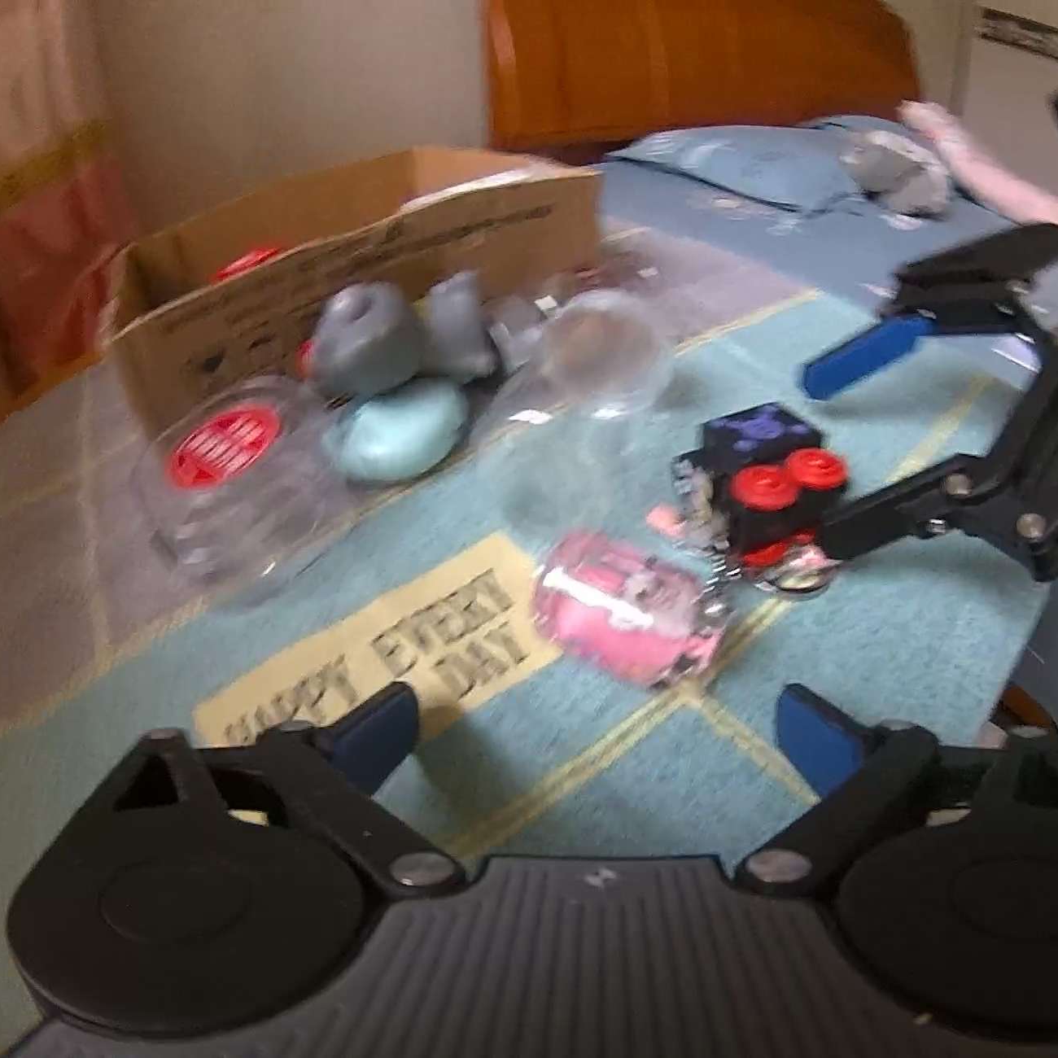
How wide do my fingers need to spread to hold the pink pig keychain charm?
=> 3.3 cm
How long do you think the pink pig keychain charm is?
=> 5.1 cm
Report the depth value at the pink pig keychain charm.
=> 15.1 cm
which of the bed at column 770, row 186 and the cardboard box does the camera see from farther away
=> The bed
